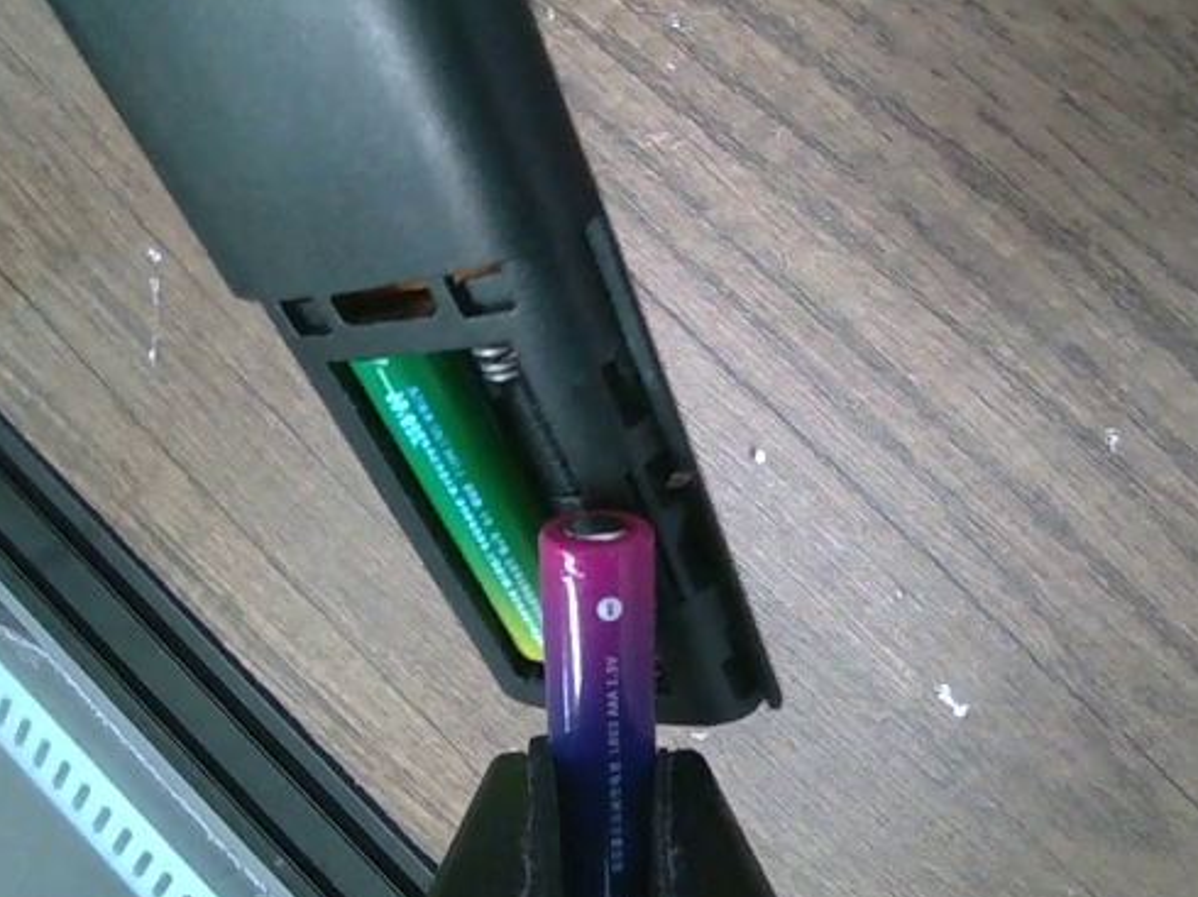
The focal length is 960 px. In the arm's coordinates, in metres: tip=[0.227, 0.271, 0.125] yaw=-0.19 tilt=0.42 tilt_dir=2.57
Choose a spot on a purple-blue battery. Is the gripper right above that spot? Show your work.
Purple-blue battery: at (597, 685)
Spot straight below the gripper: (649, 808)
Error right in the image ~ -0.001 m
Error up in the image ~ 0.018 m
Image right, in the arm's axes = (cos(yaw), sin(yaw)) = (cos(-0.19), sin(-0.19)) = (0.982, -0.189)
Image up, in the arm's axes = (-sin(yaw), cos(yaw)) = (0.189, 0.982)
Move = error right * image right + error up * image up = -0.001 * (0.982, -0.189) + 0.018 * (0.189, 0.982) = (0.002, 0.018) m
Target = tip + move = (0.227, 0.271) + (0.002, 0.018) = (0.229, 0.289) m
Distance to move = sqrt(0.002**2 + 0.018**2) = 0.018 m
Lined up (within 0.02 m)? 0.018 < 0.02, so yes
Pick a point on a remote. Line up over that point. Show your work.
Remote: at (321, 98)
Spot straight below the gripper: (649, 808)
Error right in the image ~ -0.018 m
Error up in the image ~ 0.066 m
Image right, in the arm's axes = (cos(yaw), sin(yaw)) = (cos(-0.19), sin(-0.19)) = (0.982, -0.189)
Image up, in the arm's axes = (-sin(yaw), cos(yaw)) = (0.189, 0.982)
Move = error right * image right + error up * image up = -0.018 * (0.982, -0.189) + 0.066 * (0.189, 0.982) = (-0.005, 0.068) m
Target = tip + move = (0.227, 0.271) + (-0.005, 0.068) = (0.222, 0.339) m
Distance to move = sqrt((-0.005)**2 + 0.068**2) = 0.068 m
Lined up to begin with (within 0.02 m)? 0.068 >= 0.02, so no
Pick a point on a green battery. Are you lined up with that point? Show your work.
Green battery: at (458, 502)
Spot straight below the gripper: (649, 808)
Error right in the image ~ -0.020 m
Error up in the image ~ 0.030 m
Image right, in the arm's axes = (cos(yaw), sin(yaw)) = (cos(-0.19), sin(-0.19)) = (0.982, -0.189)
Image up, in the arm's axes = (-sin(yaw), cos(yaw)) = (0.189, 0.982)
Move = error right * image right + error up * image up = -0.020 * (0.982, -0.189) + 0.030 * (0.189, 0.982) = (-0.014, 0.033) m
Target = tip + move = (0.227, 0.271) + (-0.014, 0.033) = (0.213, 0.304) m
Distance to move = sqrt((-0.014)**2 + 0.033**2) = 0.036 m
Lined up (within 0.02 m)? 0.036 >= 0.02, so no
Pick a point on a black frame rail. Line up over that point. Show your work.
Black frame rail: at (128, 685)
Spot straight below the gripper: (649, 808)
Error right in the image ~ -0.235 m
Error up in the image ~ -0.099 m (measured parallel to the ground, though from here the point appears above the landing spot)
Image right, in the arm's axes = (cos(yaw), sin(yaw)) = (cos(-0.19), sin(-0.19)) = (0.982, -0.189)
Image up, in the arm's axes = (-sin(yaw), cos(yaw)) = (0.189, 0.982)
Move = error right * image right + error up * image up = -0.235 * (0.982, -0.189) + (-0.099) * (0.189, 0.982) = (-0.249, -0.053) m
Target = tip + move = (0.227, 0.271) + (-0.249, -0.053) = (-0.022, 0.218) m
Distance to move = sqrt((-0.249)**2 + (-0.053)**2) = 0.255 m
Lined up to begin with (within 0.02 m)? 0.255 >= 0.02, so no
